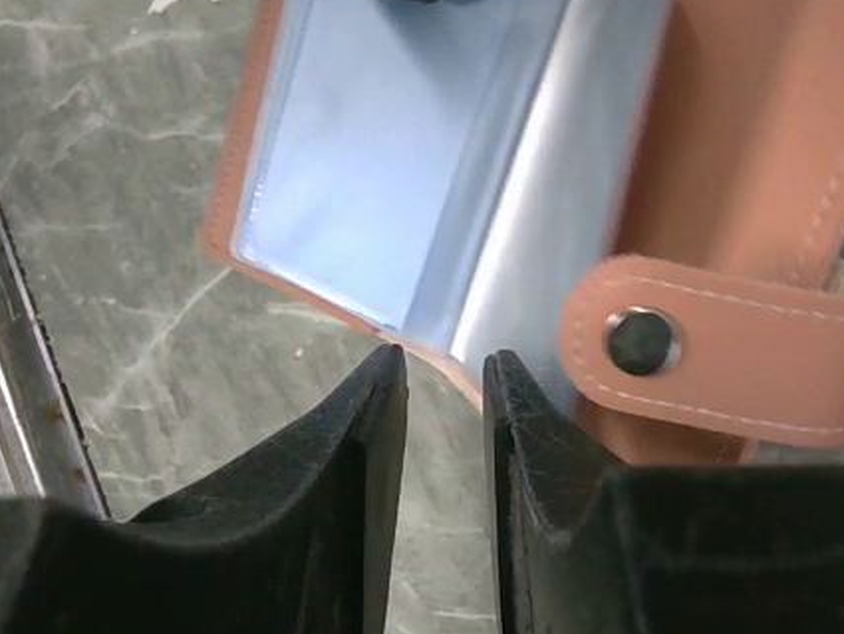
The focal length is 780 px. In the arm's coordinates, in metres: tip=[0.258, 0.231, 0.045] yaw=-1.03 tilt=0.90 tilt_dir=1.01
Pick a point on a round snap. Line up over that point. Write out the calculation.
Round snap: pixel (642, 342)
Where the gripper would land: (491, 342)
Gap right in the image ≈ 0.045 m
Gap up in the image ≈ 0.013 m
Image right, in the arm's axes = (cos(yaw), sin(yaw)) = (cos(-1.03), sin(-1.03)) = (0.515, -0.857)
Image up, in the arm's axes = (-sin(yaw), cos(yaw)) = (0.857, 0.515)
Move = gap right × image right + gap up × image up = 0.045 × (0.515, -0.857) + 0.013 × (0.857, 0.515) = (0.034, -0.032) m
New position = tip + move = (0.258, 0.231) + (0.034, -0.032) = (0.292, 0.199) m
Distance to move = √(0.034² + (-0.032)²) = 0.047 m
Lined up before the move (within 0.02 m)? 0.047 ≥ 0.02, so no
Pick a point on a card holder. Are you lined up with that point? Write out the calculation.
Card holder: pixel (682, 154)
Where the gripper would land: (491, 342)
Gap right in the image ≈ 0.041 m
Gap up in the image ≈ 0.039 m
Image right, in the arm's axes = (cos(yaw), sin(yaw)) = (cos(-1.03), sin(-1.03)) = (0.515, -0.857)
Image up, in the arm's axes = (-sin(yaw), cos(yaw)) = (0.857, 0.515)
Move = gap right × image right + gap up × image up = 0.041 × (0.515, -0.857) + 0.039 × (0.857, 0.515) = (0.055, -0.015) m
New position = tip + move = (0.258, 0.231) + (0.055, -0.015) = (0.313, 0.216) m
Distance to move = √(0.055² + (-0.015)²) = 0.057 m
Lined up (within 0.02 m)? 0.057 ≥ 0.02, so no
